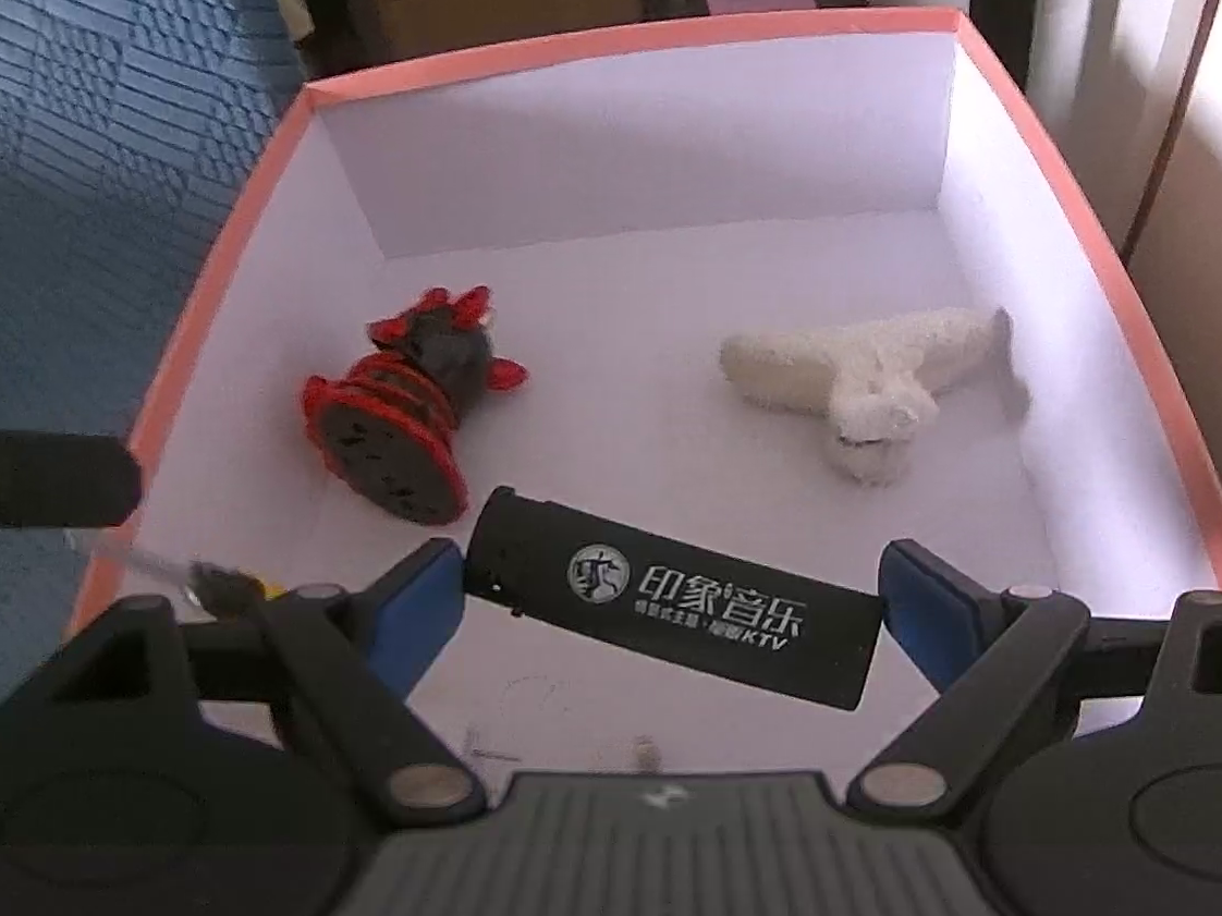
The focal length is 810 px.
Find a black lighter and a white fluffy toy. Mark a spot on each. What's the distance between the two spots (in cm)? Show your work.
Black lighter: at (679, 596), depth ≈ 12.6 cm
White fluffy toy: at (862, 383), depth ≈ 28.4 cm
Gap across the image ≈ 7.4 cm
Depth gap = 28.4 - 12.6 = 15.8 cm
Total distance = √(gap across the image² + depth gap²) = √(7.4² + 15.8²) = 17.4 cm
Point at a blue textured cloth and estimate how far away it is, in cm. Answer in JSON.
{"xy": [24, 12], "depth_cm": 27.3}
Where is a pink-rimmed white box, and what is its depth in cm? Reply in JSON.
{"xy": [1169, 383], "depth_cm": 19.1}
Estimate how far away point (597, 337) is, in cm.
35.1
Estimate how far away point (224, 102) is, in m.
0.33
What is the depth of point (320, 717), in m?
0.07
